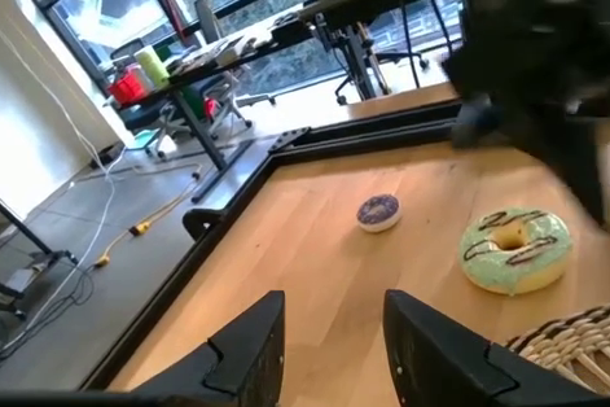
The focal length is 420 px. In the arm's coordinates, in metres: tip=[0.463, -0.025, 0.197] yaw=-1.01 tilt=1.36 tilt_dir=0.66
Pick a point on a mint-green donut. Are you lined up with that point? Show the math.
Mint-green donut: at (514, 249)
Spot straight below the gripper: below the image
Gap right in the image ≈ 0.103 m
Gap up in the image ≈ 0.195 m
Image right, in the arm's axes = (cos(yaw), sin(yaw)) = (cos(-1.01), sin(-1.01)) = (0.532, -0.847)
Image up, in the arm's axes = (-sin(yaw), cos(yaw)) = (0.847, 0.532)
Move = gap right × image right + gap up × image up = 0.103 × (0.532, -0.847) + 0.195 × (0.847, 0.532) = (0.220, 0.016) m
Goal = tip + move = (0.463, -0.025) + (0.220, 0.016) = (0.683, -0.009) m
Distance to move = √(0.220² + 0.016²) = 0.221 m
Lined up (within 0.02 m)? 0.221 ≥ 0.02, so no
